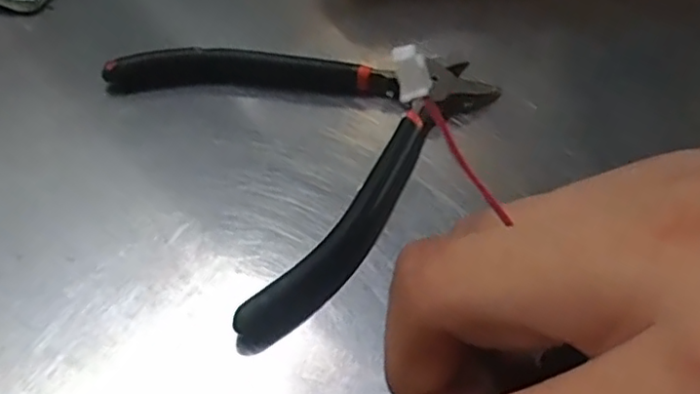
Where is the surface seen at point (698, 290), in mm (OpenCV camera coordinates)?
(56, 15, 102)

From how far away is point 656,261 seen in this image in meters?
0.109

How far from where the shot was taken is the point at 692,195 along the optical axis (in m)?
0.119

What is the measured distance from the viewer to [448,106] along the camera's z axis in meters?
0.252

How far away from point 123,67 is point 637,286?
0.205 m

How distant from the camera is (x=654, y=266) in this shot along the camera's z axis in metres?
0.109

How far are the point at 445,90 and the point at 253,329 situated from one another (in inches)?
4.82

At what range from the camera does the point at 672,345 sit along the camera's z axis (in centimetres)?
9.9

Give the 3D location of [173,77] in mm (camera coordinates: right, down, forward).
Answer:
(-70, -47, 253)

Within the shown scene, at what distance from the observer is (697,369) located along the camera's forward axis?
0.096 metres

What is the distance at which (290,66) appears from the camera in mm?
256

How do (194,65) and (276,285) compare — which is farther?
(194,65)

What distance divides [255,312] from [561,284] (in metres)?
0.099

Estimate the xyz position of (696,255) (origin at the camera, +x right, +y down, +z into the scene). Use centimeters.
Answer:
(5.8, 1.0, 10.7)

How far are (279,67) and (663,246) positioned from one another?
0.583ft

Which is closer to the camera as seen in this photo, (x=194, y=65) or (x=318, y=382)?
(x=318, y=382)

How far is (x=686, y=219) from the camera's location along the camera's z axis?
11.4 centimetres

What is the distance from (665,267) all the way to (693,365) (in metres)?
0.018

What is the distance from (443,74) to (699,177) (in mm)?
143

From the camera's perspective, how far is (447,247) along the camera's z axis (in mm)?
124
